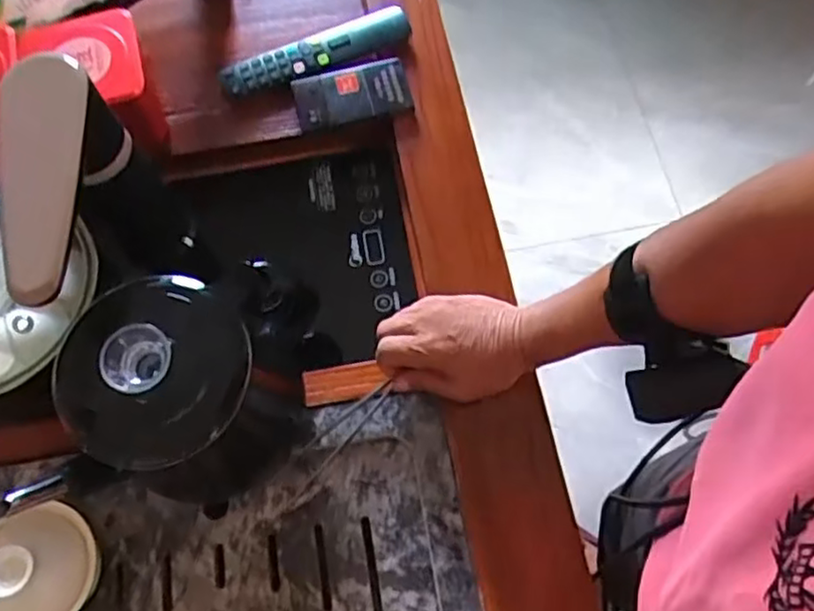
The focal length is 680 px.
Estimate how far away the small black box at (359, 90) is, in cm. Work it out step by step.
Edges: (296, 109), (408, 83)
Physical size ~ 10.2 cm
Size in the image = sqrt((408 - 296)**2 + (109 - 83)**2) = 115 px
Distance from the camera = focal length * physical size / size in the image = 680 * 10.2 / 115 = 60.3 cm
